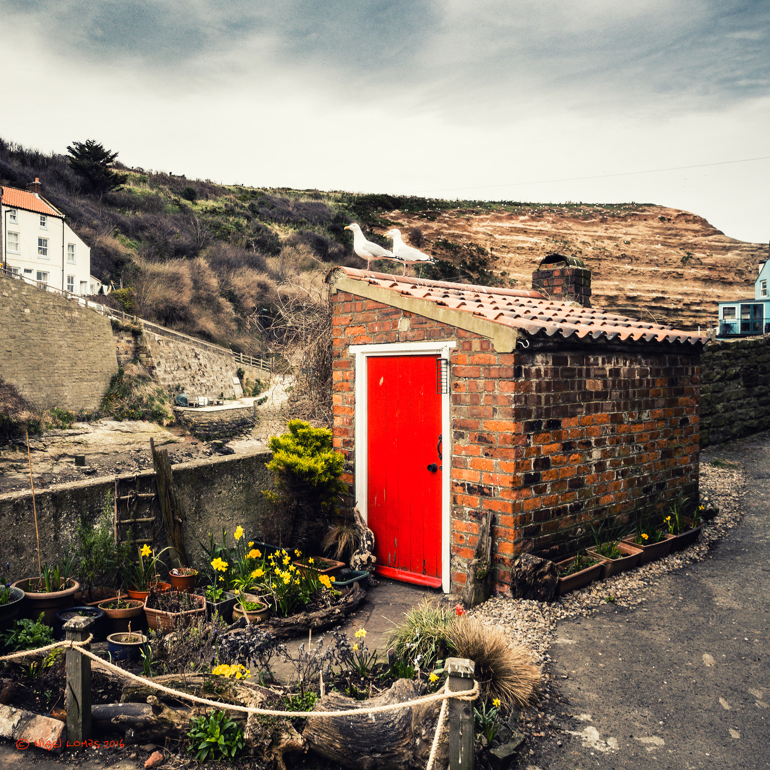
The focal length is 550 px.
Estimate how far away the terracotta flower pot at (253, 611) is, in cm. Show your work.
Edges: (232, 610), (269, 613)
Real size ≈ 33.2 cm
Apparent size = √((269 - 232)² + (613 - 610)²) = 37 px
Distance = focal length · real size / apparent size = 550 · 33.2 / 37 = 493.5 cm
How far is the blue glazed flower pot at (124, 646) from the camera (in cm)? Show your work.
Edges: (106, 639), (147, 639)
Real size ≈ 31.5 cm
Apparent size = 147 - 106 = 41 px
Distance = focal length · real size / apparent size = 550 · 31.5 / 41 = 422.6 cm
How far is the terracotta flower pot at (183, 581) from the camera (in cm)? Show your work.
Edges: (169, 573), (197, 573)
Real size ≈ 26.9 cm
Apparent size = 197 - 169 = 28 px
Distance = focal length · real size / apparent size = 550 · 26.9 / 28 = 528.4 cm
